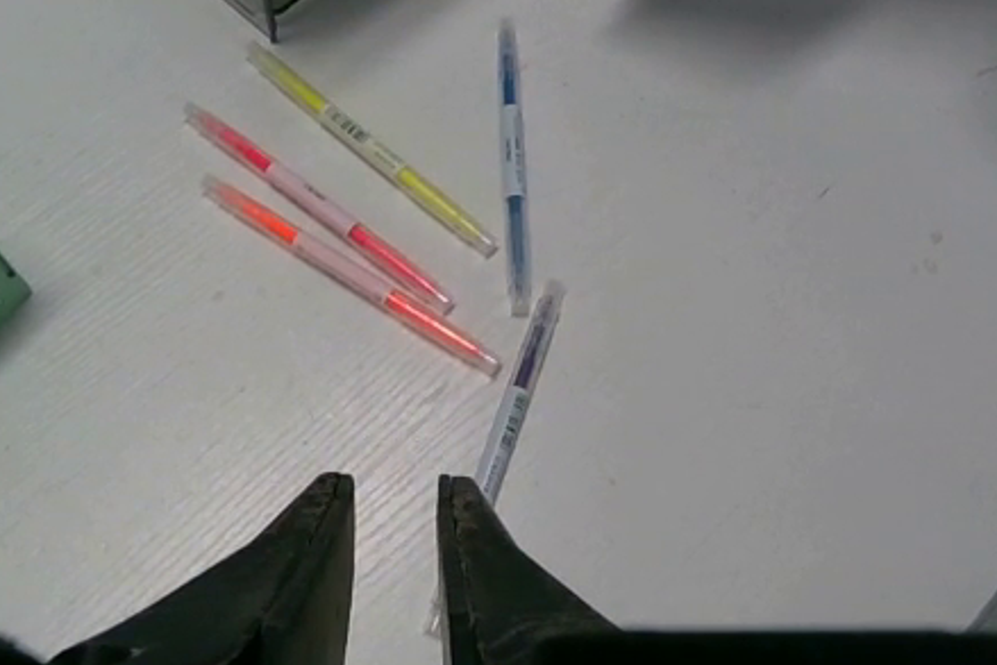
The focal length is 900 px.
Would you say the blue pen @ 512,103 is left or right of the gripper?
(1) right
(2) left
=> (1)
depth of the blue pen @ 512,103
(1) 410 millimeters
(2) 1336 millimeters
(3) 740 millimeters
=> (1)
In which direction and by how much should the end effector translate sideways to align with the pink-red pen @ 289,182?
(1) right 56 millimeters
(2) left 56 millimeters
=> (2)
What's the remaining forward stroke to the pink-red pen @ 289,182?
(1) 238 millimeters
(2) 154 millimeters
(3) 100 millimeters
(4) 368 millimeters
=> (1)
